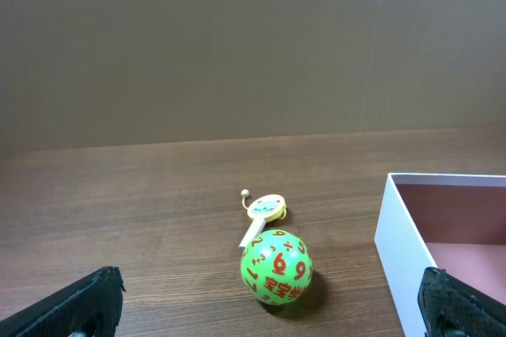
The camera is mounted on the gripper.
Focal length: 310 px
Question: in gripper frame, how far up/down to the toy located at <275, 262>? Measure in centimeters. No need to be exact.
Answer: 11 cm down

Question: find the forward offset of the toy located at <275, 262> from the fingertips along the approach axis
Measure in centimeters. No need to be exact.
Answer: 13 cm

